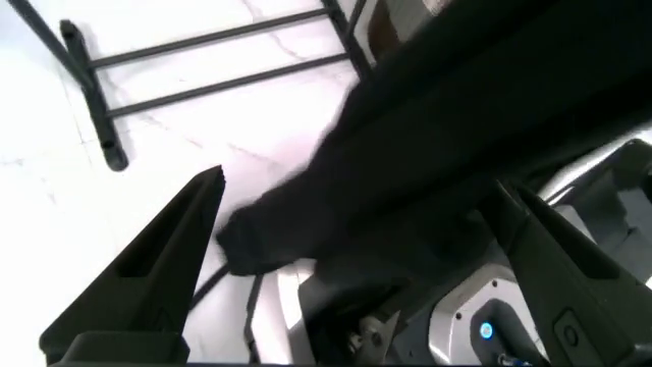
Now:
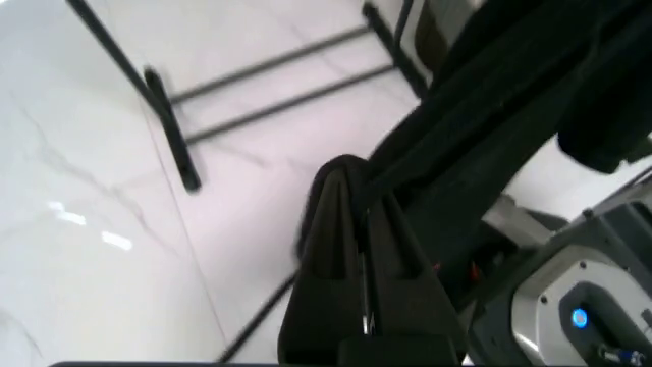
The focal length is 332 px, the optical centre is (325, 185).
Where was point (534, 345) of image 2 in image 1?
[445, 356]
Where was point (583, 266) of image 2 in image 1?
[494, 284]
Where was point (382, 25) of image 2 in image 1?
[338, 10]
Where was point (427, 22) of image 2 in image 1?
[381, 16]
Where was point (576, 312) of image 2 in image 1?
[484, 325]
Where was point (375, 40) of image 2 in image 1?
[329, 24]
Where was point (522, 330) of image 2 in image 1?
[436, 343]
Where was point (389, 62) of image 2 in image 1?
[342, 50]
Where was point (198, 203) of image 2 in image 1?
[121, 183]
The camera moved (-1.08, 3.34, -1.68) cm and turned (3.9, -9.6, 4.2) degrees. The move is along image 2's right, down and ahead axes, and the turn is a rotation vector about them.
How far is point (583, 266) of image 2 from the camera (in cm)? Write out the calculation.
Same point in image 1: (494, 284)
Lens distortion: small
With the camera's turn undone = (494, 284) rotated by (-3.9, 9.6, -4.2) degrees = (586, 305)
Disparity in y = 305 - 266 = 39 px
Pixels from centre = 305 - 185 = 120 px
Depth = (focal length · move down - pixels from centre · move ahead) / disparity = (332 · 3.34 - 120 · (-1.68)) / 39 = (1108.88 - (-201.6)) / 39 = 1310.48 / 39 = 33.6 cm
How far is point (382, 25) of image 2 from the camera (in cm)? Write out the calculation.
Same point in image 1: (338, 10)
Lens distortion: small
With the camera's turn undone = (338, 10) rotated by (-3.9, 9.6, -4.2) degrees = (381, 33)
Disparity in y = 33 - 25 = 8 px, too small to triangulate
Depth by eye ≈ 108.1 cm
